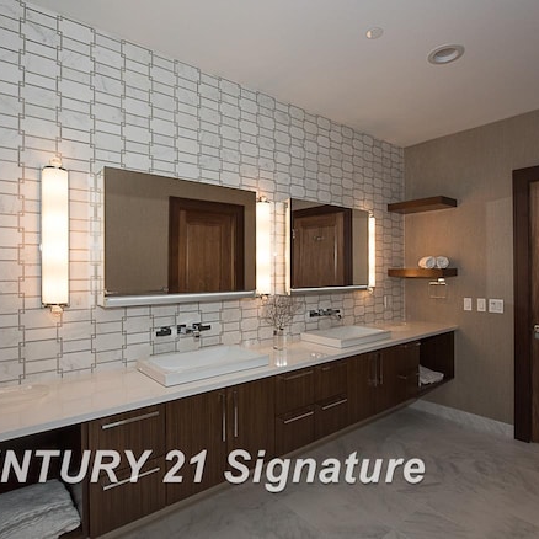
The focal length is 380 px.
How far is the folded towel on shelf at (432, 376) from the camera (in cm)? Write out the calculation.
Edge pixels: (418, 375), (444, 375)
Real size ≈ 23.7 cm
Size in pixels = 444 − 418 = 26 px
Depth = focal length × real size / size in pixels = 380 × 23.7 / 26 = 346.4 cm
